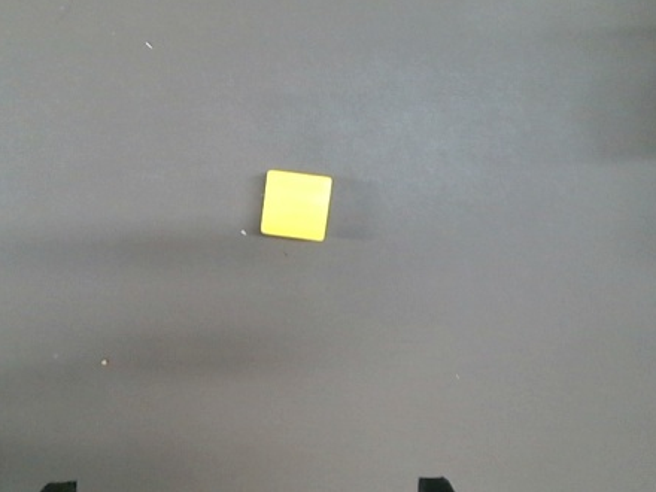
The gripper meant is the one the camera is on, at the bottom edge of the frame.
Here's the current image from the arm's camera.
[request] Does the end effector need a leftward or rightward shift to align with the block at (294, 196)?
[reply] right
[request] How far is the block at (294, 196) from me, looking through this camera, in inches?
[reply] ~17.5 inches
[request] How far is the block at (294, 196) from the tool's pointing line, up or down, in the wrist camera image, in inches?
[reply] up: 3.6 inches
